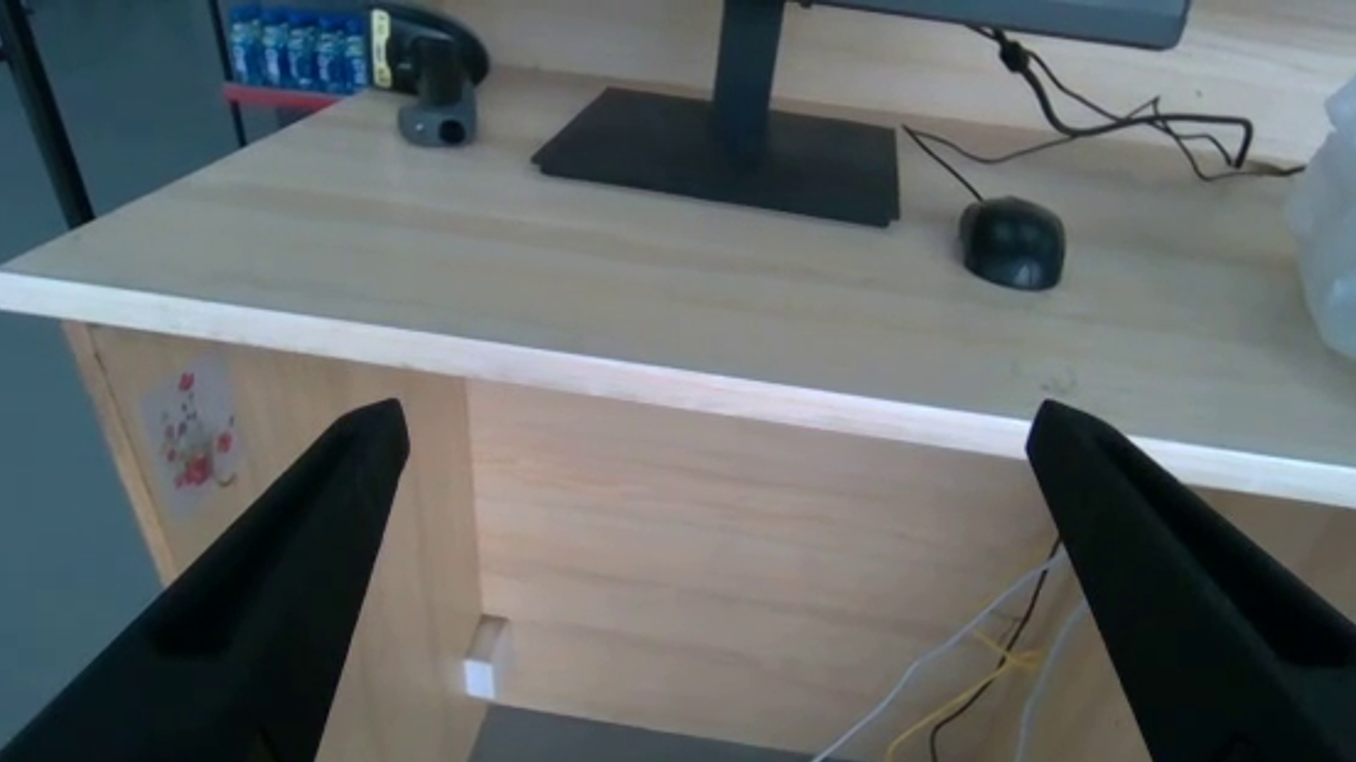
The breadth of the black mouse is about 0.052 m.
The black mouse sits 0.423 m from the camera.
